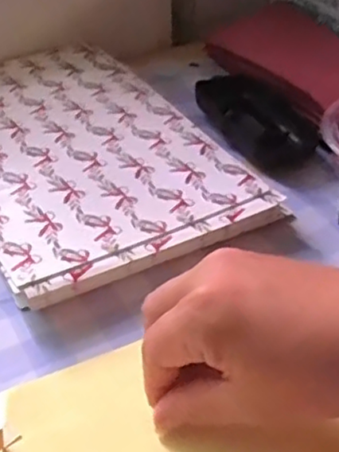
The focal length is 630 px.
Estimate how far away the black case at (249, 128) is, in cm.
47.7
